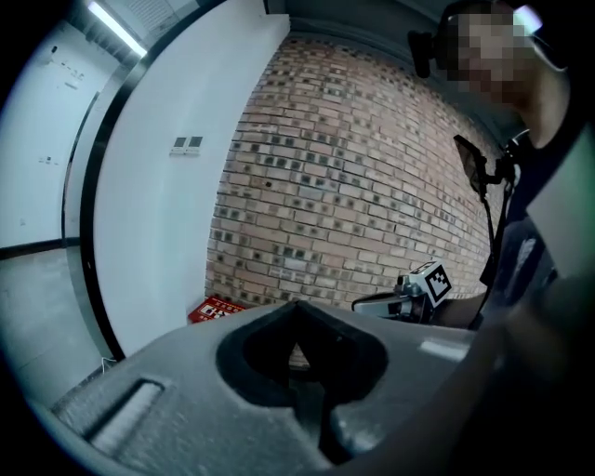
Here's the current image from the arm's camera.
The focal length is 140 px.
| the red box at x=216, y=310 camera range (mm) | 594 |
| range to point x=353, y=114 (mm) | 637 |
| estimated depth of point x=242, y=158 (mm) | 655 |
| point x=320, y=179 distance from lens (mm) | 668 |
